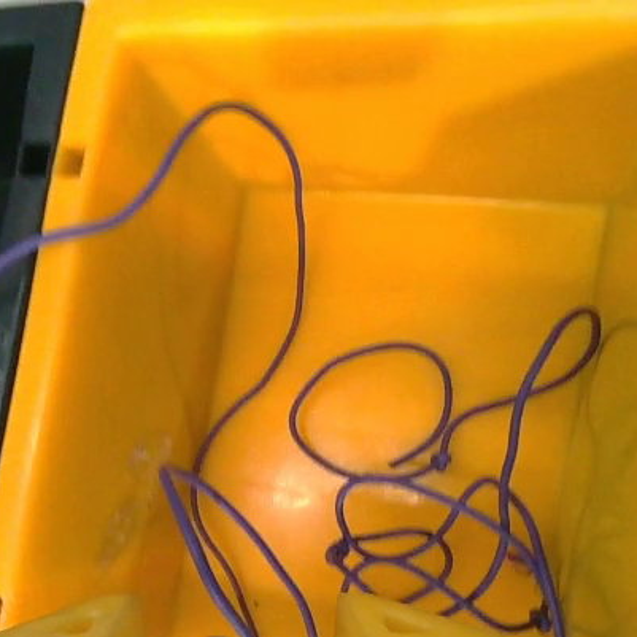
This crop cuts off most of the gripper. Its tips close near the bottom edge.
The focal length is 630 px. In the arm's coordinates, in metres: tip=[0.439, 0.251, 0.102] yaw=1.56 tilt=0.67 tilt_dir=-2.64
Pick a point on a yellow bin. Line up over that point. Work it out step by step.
Yellow bin: pixel (394, 96)
Going straight down, the gripper lands at: (348, 552)
Gap right in the picture ≈ 0.023 m
Gap up in the picture ≈ 0.095 m
Picture right, in the arm's axes = (cos(yaw), sin(yaw)) = (cos(1.56), sin(1.56)) = (0.011, 1.000)
Picture up, in the arm's axes = (-sin(yaw), cos(yaw)) = (-1.000, 0.011)
Move = gap right · picture right + gap up · picture up = 0.023 · (0.011, 1.000) + 0.095 · (-1.000, 0.011) = (-0.095, 0.024) m
Goal = tip + move = (0.439, 0.251) + (-0.095, 0.024) = (0.344, 0.275) m
Distance to move = √((-0.095)² + 0.024²) = 0.098 m
Lined up to begin with (within 0.02 m)? 0.098 ≥ 0.02, so no
